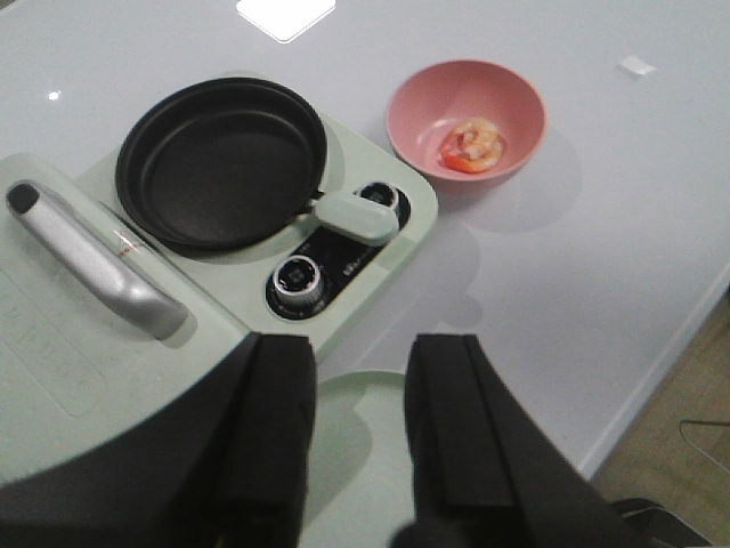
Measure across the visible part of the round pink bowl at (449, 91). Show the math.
Real size: about 13.4 cm
Edge pixels: (386, 121), (545, 121)
Apparent size = 545 - 386 = 159 px
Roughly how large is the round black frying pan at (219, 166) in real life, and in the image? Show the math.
Real size: about 16.6 cm
Edge pixels: (118, 163), (325, 163)
Apparent size = 325 - 118 = 207 px
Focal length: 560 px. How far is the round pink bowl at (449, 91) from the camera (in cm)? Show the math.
Distance = focal length * real size / apparent size = 560 * 13.4 / 159 = 47.2 cm
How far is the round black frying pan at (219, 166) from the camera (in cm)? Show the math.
Distance = focal length * real size / apparent size = 560 * 16.6 / 207 = 44.9 cm
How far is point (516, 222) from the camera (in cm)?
49.1
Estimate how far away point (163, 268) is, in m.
0.35
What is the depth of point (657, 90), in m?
0.55
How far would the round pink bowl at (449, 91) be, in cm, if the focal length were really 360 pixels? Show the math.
Distance = focal length * real size / apparent size = 360 * 13.4 / 159 = 30.3 cm
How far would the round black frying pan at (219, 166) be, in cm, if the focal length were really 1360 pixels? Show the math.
Distance = focal length * real size / apparent size = 1360 * 16.6 / 207 = 109.1 cm
